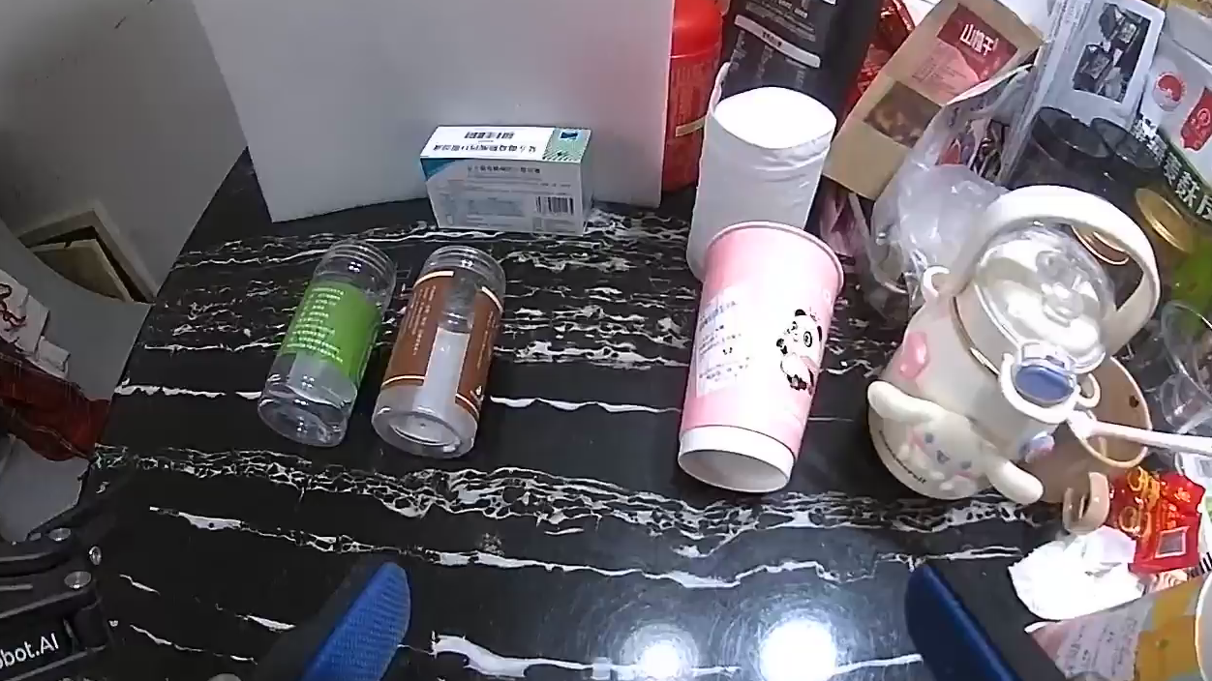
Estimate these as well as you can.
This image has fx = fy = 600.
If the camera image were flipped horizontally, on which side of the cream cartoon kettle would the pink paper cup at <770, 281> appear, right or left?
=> right
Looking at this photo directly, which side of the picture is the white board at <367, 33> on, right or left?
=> left
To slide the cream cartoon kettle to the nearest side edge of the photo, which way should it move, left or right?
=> right
